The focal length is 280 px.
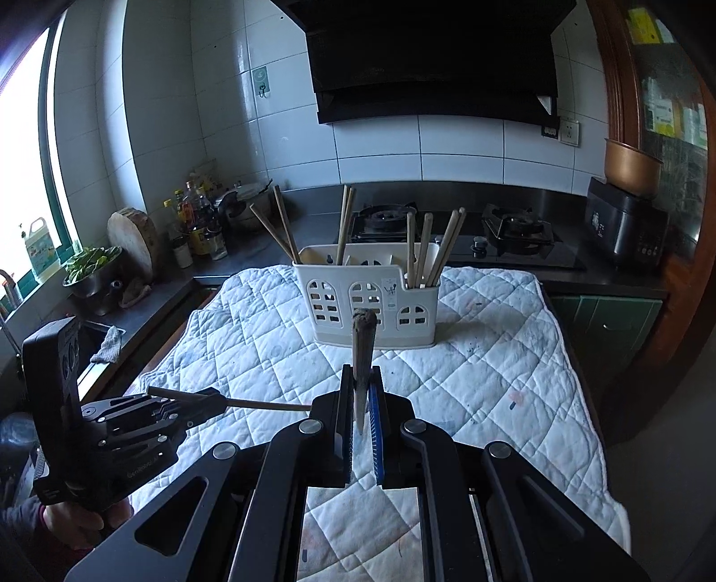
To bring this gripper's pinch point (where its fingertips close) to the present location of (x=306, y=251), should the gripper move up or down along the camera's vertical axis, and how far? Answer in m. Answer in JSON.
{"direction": "up", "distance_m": 0.115}

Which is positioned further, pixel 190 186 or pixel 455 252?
pixel 190 186

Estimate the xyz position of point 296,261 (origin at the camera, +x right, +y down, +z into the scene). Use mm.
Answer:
(-80, -58, 358)

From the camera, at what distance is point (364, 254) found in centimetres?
39.5

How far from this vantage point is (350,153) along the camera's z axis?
97.0cm

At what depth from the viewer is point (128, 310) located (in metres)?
0.668

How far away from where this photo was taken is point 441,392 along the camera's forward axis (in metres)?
0.333

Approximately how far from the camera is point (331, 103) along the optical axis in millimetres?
808

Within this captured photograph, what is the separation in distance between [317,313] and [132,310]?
70.7 cm

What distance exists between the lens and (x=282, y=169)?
106.0 centimetres

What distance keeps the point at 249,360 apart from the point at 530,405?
16.63 inches

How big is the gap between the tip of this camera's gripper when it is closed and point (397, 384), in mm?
241

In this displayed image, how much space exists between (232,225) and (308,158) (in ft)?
1.351

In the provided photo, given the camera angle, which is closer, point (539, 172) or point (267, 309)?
point (267, 309)

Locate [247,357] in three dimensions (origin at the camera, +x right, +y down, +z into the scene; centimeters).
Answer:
(-18.1, 8.8, 42.7)

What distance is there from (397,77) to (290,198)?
664mm

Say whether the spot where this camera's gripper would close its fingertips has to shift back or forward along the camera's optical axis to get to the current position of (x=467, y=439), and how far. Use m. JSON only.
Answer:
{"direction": "forward", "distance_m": 0.142}

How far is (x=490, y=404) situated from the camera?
0.997 ft

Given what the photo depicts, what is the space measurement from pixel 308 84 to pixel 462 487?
1201 millimetres

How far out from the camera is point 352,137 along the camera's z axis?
928mm

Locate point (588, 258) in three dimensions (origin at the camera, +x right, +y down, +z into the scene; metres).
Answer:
(0.698, -0.139, 0.604)

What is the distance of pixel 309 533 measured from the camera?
0.662 feet

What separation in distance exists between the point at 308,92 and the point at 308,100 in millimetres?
35

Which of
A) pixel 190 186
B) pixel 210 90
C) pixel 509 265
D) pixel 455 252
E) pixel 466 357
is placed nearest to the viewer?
pixel 466 357

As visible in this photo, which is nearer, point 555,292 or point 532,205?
point 555,292

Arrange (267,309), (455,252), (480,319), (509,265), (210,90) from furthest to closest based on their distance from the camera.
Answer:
(210,90), (455,252), (509,265), (267,309), (480,319)

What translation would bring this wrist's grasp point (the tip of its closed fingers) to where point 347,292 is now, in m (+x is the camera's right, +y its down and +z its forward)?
(-0.014, -0.053, 0.236)
